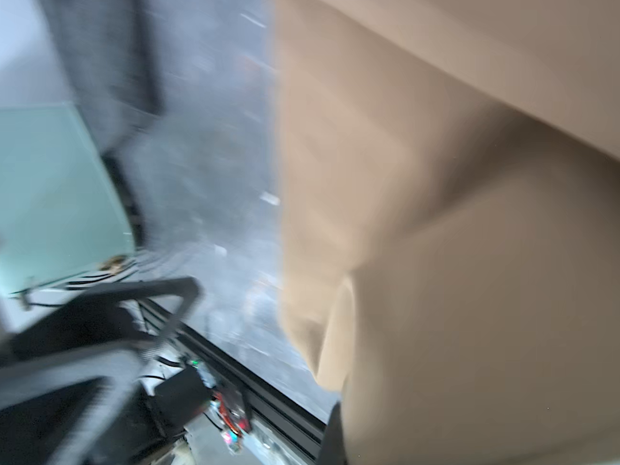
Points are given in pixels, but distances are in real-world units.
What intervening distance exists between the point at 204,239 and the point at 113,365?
0.665ft

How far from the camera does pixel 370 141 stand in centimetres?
13.5

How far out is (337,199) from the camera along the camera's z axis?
0.17 m

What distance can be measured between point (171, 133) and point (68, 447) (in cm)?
25.7

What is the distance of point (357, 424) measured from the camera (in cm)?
7.7

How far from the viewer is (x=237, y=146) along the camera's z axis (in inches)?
10.00

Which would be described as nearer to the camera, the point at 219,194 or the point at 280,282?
the point at 280,282

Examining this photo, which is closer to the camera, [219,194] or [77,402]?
[77,402]

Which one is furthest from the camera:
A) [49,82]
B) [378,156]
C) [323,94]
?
[49,82]

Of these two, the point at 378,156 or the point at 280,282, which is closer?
the point at 378,156

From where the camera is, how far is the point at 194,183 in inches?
13.18

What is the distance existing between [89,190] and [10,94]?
0.23 meters

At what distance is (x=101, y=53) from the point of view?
332mm

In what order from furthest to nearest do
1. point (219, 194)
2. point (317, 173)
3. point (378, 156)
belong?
point (219, 194) > point (317, 173) > point (378, 156)

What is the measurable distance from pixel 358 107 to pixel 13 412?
0.18m

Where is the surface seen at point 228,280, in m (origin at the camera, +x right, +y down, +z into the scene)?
(-0.080, 0.046, 0.347)

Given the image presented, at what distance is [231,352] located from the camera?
1.345 feet

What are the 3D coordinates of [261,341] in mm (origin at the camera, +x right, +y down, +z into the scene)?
(-45, 102, 333)

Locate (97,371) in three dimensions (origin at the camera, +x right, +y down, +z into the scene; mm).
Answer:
(-92, 58, 159)

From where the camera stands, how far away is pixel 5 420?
0.15 m

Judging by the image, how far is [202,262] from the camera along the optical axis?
38.7cm

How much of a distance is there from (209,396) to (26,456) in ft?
1.04

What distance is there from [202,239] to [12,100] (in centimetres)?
45.9
